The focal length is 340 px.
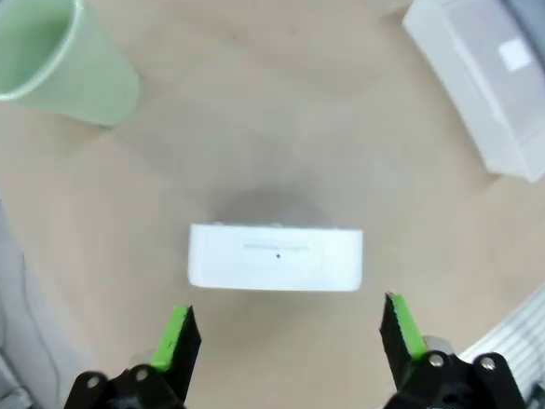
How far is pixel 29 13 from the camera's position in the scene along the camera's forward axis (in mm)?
165

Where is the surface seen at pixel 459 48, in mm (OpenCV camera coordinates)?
(166, -137, 244)

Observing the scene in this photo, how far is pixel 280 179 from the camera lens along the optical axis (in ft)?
1.033

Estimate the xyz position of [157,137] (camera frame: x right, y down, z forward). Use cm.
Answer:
(-11.0, -6.5, 31.0)

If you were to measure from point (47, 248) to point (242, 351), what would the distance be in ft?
0.781

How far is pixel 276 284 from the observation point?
24.3 centimetres

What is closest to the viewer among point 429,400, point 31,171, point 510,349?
point 429,400

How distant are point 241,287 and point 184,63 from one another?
0.724 ft

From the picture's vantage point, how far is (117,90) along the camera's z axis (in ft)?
0.804

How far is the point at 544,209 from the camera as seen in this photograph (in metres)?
0.324

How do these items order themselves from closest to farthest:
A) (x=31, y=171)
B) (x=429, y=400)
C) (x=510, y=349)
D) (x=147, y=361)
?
(x=429, y=400), (x=147, y=361), (x=31, y=171), (x=510, y=349)

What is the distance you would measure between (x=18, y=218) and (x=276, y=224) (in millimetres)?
292

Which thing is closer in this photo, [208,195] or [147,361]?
[147,361]

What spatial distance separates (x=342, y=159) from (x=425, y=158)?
3.51 inches

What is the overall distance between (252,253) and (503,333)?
50.1 cm

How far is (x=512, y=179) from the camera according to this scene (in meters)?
0.322

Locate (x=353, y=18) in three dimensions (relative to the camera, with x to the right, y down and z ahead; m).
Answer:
(0.086, -0.196, 0.312)

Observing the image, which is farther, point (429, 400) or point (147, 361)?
point (147, 361)

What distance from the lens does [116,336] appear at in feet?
1.036

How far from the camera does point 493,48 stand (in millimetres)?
316

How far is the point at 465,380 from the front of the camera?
86 millimetres

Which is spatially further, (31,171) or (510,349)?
(510,349)

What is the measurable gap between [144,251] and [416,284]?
278 mm
